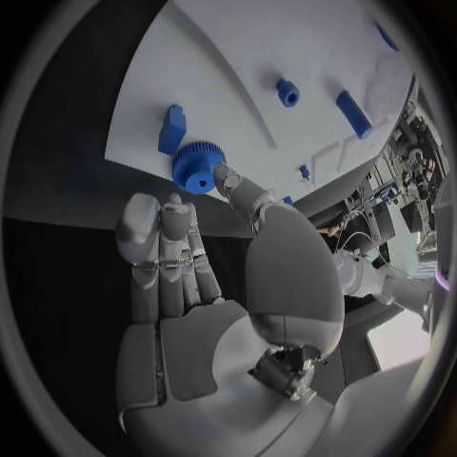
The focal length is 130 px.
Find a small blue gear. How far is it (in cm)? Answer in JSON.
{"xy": [194, 164], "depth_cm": 11.2}
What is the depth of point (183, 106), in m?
0.076
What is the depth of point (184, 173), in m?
0.119
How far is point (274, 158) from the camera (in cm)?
15.6
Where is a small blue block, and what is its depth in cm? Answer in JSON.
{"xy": [171, 133], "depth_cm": 6.7}
